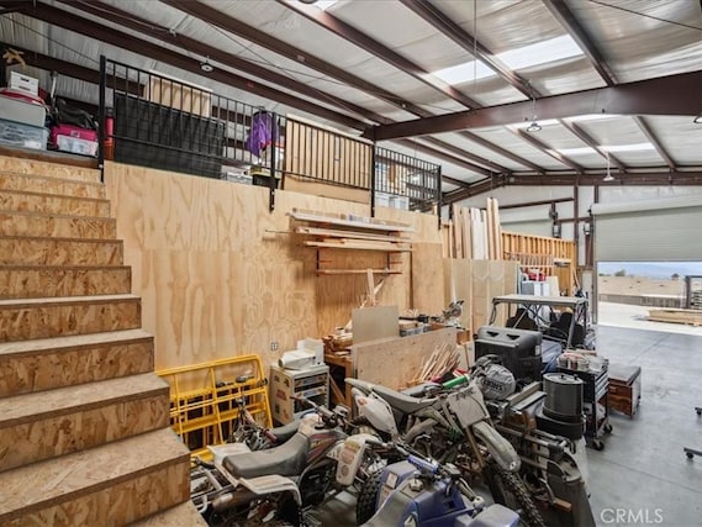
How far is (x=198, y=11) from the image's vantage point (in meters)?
3.97

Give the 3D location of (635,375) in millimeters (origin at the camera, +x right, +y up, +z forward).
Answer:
(3534, -1395, 4617)

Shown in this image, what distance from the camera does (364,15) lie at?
4052mm

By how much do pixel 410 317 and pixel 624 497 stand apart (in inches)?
115

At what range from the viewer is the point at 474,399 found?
267 centimetres

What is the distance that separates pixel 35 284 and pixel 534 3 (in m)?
4.85

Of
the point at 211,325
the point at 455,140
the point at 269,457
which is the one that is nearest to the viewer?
the point at 269,457

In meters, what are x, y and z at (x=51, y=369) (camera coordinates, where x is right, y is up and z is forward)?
(-1.50, -0.53, 1.81)

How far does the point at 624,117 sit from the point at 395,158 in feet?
13.3

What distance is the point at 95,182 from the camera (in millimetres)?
3052

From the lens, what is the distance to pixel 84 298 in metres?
2.24

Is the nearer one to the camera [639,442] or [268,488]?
[268,488]

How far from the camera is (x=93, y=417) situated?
169 cm

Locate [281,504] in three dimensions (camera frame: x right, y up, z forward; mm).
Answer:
(-402, -1400, 2125)

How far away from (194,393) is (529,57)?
5.53m

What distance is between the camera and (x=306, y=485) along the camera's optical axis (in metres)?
2.52

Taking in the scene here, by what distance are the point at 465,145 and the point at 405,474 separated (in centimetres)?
832

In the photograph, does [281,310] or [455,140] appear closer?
[281,310]

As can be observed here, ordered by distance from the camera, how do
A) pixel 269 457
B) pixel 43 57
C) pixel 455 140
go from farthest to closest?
pixel 455 140
pixel 43 57
pixel 269 457

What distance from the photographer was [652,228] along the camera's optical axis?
31.9ft

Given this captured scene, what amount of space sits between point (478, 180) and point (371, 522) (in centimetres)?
1274

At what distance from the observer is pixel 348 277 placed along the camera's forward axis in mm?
5039

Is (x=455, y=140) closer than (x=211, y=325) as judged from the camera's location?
No
